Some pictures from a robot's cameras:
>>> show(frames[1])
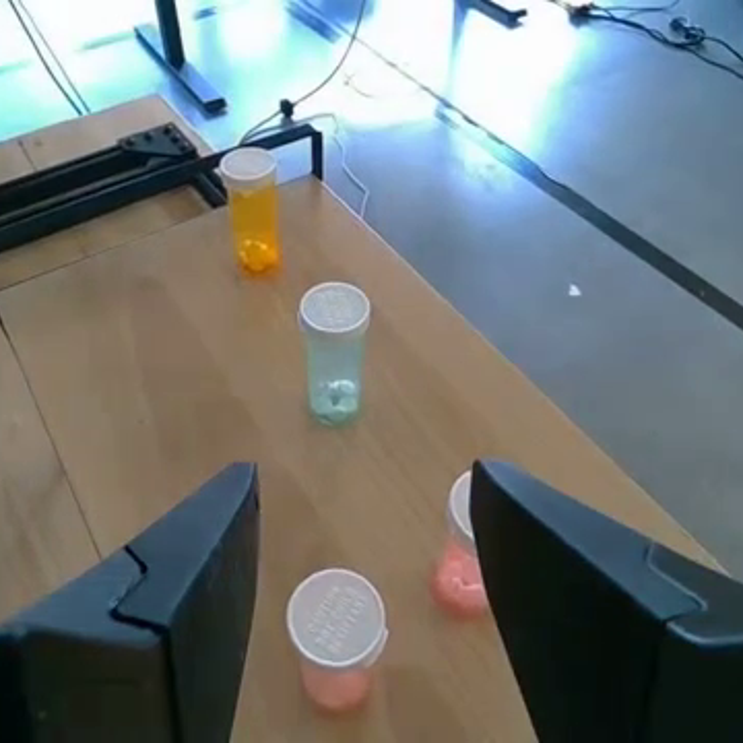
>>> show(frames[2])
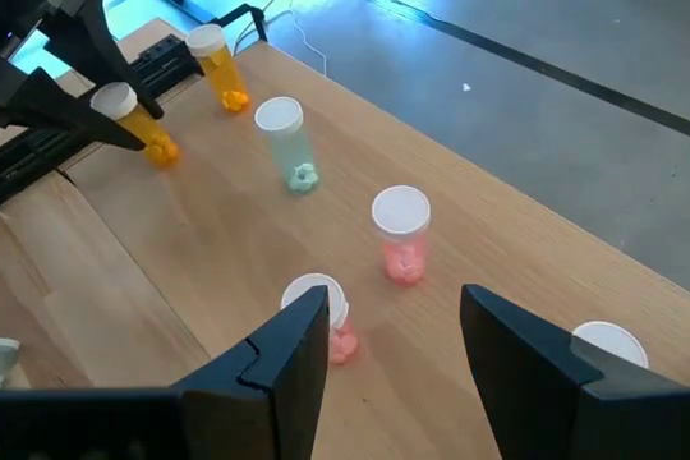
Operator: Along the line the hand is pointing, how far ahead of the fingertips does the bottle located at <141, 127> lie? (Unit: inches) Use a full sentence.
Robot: The forward offset of the bottle located at <141, 127> from the gripper's fingertips along the gripper's pointing direction is 7.0 inches.
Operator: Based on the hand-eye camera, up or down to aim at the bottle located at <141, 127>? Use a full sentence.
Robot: For pointing at the bottle located at <141, 127>, the required shift in the wrist image is up.
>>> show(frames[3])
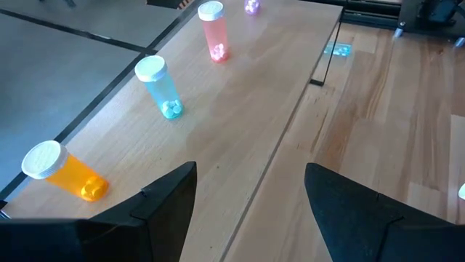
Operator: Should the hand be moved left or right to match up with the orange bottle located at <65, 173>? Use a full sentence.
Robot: Horizontally, the orange bottle located at <65, 173> is offset from the gripper to the left.
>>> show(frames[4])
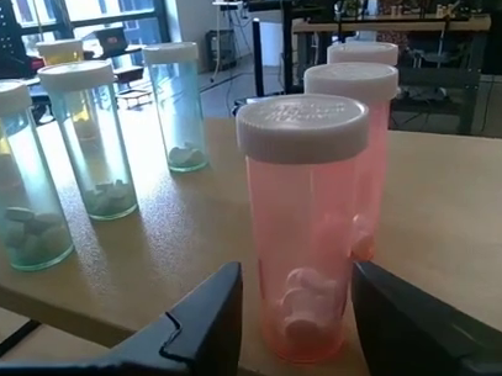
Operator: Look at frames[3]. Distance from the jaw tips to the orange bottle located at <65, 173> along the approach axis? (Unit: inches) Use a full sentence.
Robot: The forward distance from the fingertips along the tool axis to the orange bottle located at <65, 173> is 2.0 inches.
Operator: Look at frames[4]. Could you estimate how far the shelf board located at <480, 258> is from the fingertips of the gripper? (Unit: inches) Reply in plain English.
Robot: Distance from the fingertips to the shelf board located at <480, 258>: 2.6 inches.
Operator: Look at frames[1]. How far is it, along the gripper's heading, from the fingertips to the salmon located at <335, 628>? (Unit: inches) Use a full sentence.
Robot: The approach-axis offset between the TCP and the salmon located at <335, 628> is 1.7 inches.
